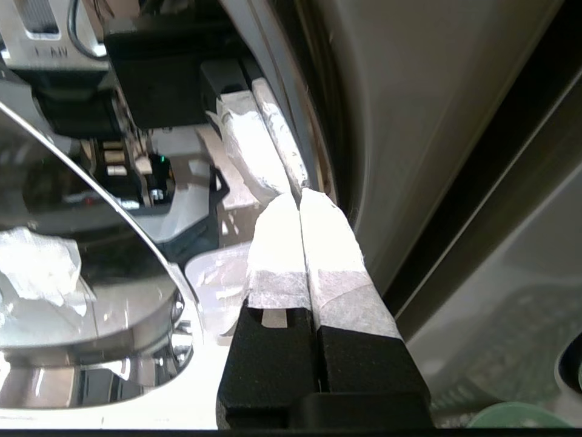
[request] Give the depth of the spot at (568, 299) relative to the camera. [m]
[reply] approx. 0.25 meters
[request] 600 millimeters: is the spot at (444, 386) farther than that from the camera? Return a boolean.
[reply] false
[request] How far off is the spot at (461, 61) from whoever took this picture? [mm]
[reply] approx. 164 millimeters
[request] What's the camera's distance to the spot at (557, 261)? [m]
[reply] approx. 0.22 meters
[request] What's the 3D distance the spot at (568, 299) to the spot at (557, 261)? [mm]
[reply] approx. 42 millimeters
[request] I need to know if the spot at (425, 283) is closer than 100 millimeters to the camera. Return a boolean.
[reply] false
